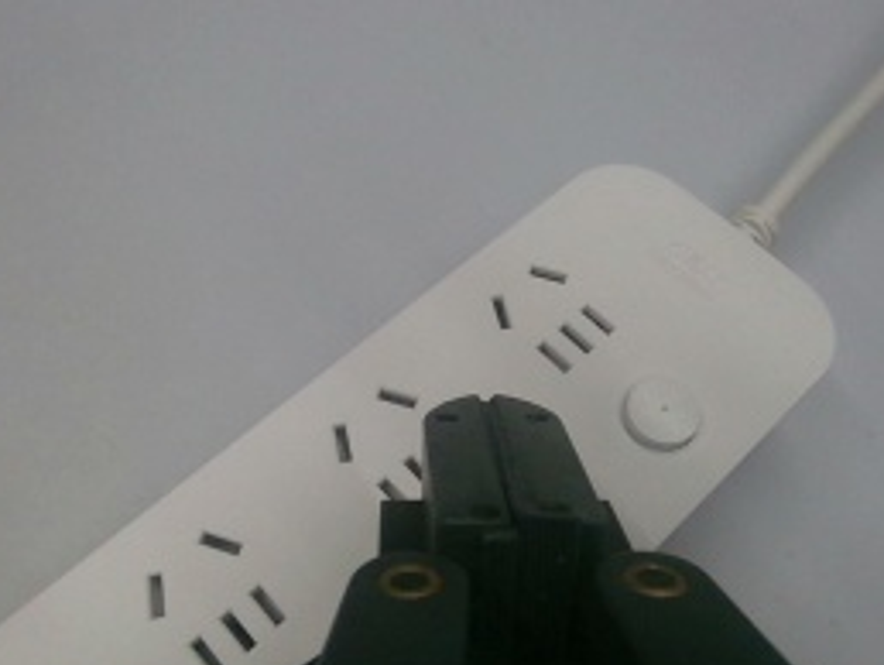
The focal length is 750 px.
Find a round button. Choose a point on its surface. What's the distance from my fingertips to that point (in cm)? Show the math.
Where the fingertips would meet: pixel (461, 468), depth ≈ 11.2 cm
Round button: pixel (659, 409), depth ≈ 14.0 cm
Ahead = object depth - fingertip depth = 14.0 - 11.2 = 2.8 cm
Right of the fingertips ≈ 3.9 cm
Down from the fingertips ≈ -0.9 cm
Distance = sqrt(ahead^2 + right^2 + down^2) = sqrt(2.8^2 + 3.9^2 + (-0.9)^2) = 4.9 cm
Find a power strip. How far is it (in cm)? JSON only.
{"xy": [625, 317], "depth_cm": 14.9}
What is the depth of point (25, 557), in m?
0.160
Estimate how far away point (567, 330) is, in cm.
14.8
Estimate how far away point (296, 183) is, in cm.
20.2
